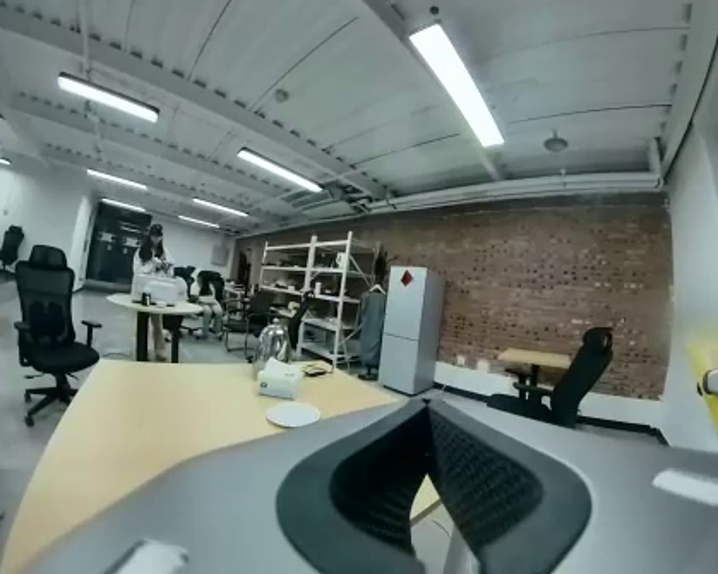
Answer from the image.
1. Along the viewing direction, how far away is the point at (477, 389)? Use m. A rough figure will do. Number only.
2.77
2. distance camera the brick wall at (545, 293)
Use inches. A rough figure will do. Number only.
91
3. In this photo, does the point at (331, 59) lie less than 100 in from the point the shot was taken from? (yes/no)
Yes.
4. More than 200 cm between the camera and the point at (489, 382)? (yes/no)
Yes.
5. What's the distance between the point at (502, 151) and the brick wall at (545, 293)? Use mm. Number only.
1656
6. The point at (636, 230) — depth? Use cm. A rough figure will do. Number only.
163
